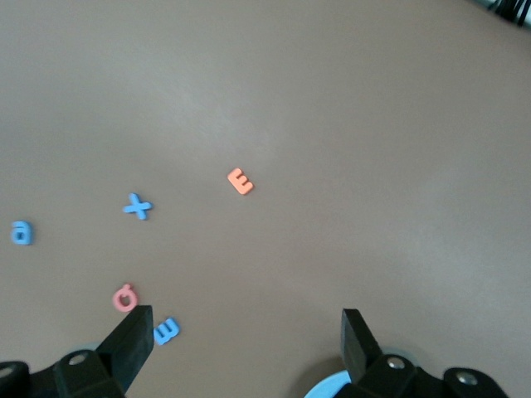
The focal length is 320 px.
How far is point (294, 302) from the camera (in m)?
0.43
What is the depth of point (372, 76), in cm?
41.1
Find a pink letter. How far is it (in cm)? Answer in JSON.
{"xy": [125, 297], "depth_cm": 44.6}
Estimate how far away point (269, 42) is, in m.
0.42
